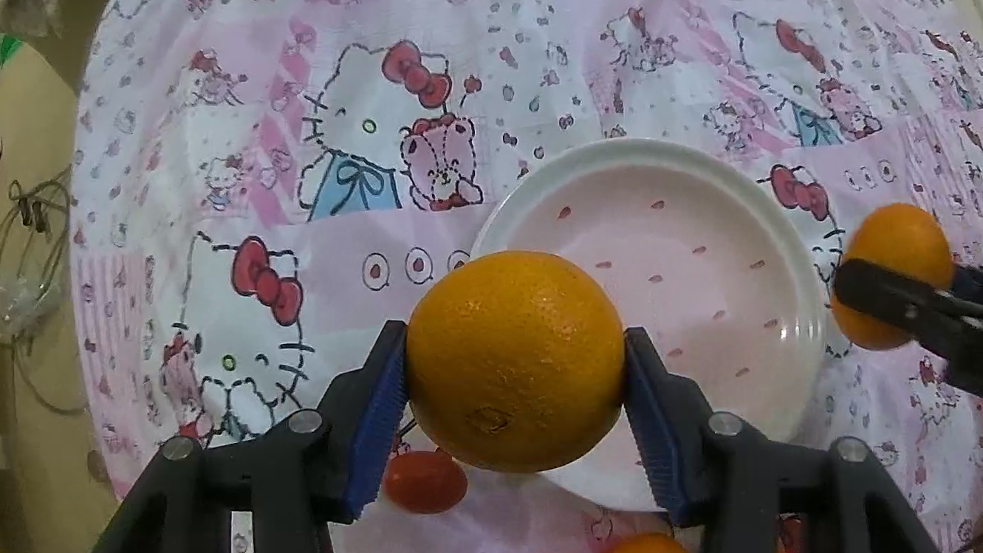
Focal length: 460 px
Query: If this photo were flipped upside down, would the orange at (515, 360) appear above the red cherry tomato at (425, 481)?
(1) no
(2) yes
Result: 1
Query: If the photo is rotated 90 degrees clockwise, which ends up farther left: the red cherry tomato at (425, 481) or the orange at (515, 360)?
(1) the red cherry tomato
(2) the orange
Result: 1
Query: Would the orange at (515, 360) need a longer hook than the red cherry tomato at (425, 481) to pull it in to the camera?
(1) yes
(2) no
Result: 2
Query: If a lamp at the camera lit two equally pale objects, which would get less light, the red cherry tomato at (425, 481) or the orange at (515, 360)?
(1) the orange
(2) the red cherry tomato
Result: 2
